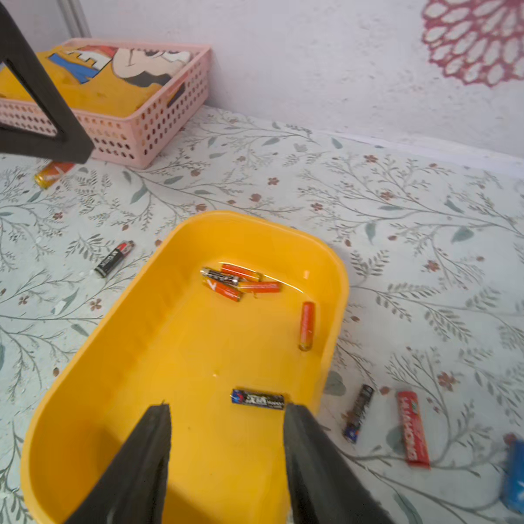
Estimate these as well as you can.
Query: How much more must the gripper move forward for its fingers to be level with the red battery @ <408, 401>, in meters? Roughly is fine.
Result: About 0.09 meters.
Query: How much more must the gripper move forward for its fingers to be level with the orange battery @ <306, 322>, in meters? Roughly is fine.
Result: About 0.16 meters.
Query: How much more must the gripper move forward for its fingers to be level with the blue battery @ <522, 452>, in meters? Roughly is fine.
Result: About 0.06 meters.
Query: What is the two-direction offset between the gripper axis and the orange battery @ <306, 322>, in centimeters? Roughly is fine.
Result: Right by 7 centimeters; down by 9 centimeters.
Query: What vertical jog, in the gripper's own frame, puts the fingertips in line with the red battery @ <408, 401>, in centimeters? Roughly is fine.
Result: Down by 10 centimeters.
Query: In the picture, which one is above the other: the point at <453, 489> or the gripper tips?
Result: The gripper tips.
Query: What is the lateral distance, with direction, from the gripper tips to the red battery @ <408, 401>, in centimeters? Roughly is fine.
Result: Right by 14 centimeters.
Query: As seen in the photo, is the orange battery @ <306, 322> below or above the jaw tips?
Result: Above.
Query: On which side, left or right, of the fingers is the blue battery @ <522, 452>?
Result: Right.
